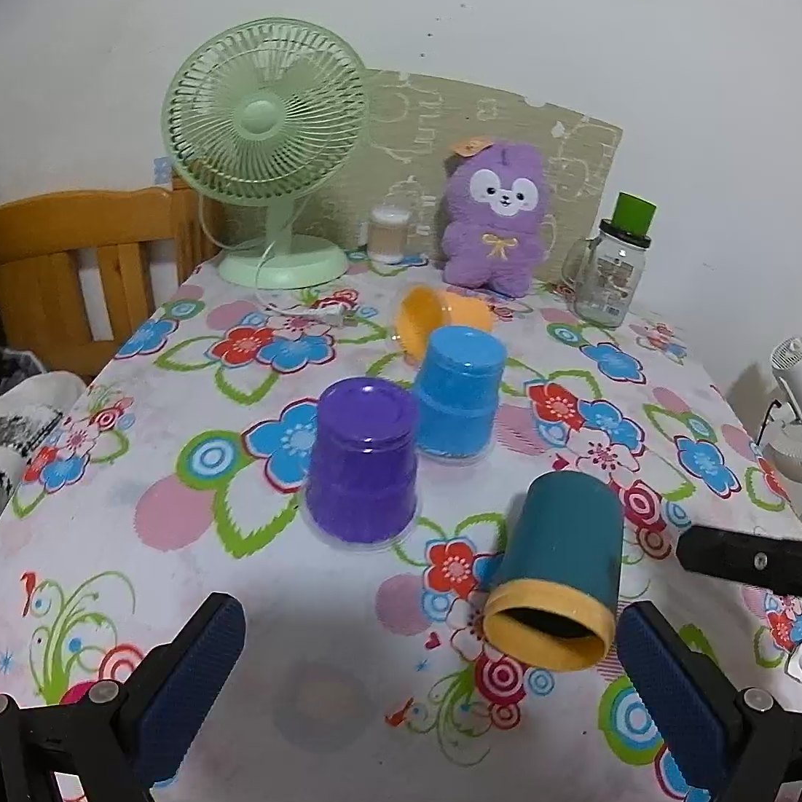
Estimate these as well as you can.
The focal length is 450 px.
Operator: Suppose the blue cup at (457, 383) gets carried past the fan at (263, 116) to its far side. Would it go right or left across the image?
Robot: Left
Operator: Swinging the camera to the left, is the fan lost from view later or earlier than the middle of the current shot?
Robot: Later
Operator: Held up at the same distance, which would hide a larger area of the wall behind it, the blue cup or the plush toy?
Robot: The plush toy
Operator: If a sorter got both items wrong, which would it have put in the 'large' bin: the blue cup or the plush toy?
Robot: The blue cup
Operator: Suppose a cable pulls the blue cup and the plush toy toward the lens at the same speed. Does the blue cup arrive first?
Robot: Yes
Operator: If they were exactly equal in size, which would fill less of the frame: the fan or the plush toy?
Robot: The plush toy
